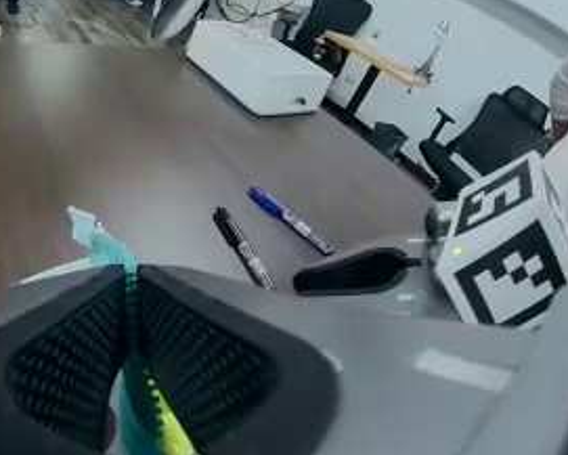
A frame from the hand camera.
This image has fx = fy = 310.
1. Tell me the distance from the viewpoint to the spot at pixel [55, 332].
Maybe 66 millimeters.
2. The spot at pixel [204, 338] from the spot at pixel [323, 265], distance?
approx 221 millimeters
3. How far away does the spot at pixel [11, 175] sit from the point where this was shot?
Estimated at 225 millimeters.
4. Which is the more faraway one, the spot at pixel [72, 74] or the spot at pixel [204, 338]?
The spot at pixel [72, 74] is the more distant one.
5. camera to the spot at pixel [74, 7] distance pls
2235 millimeters from the camera.
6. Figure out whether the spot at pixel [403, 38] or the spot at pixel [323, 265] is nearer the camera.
The spot at pixel [323, 265] is closer to the camera.
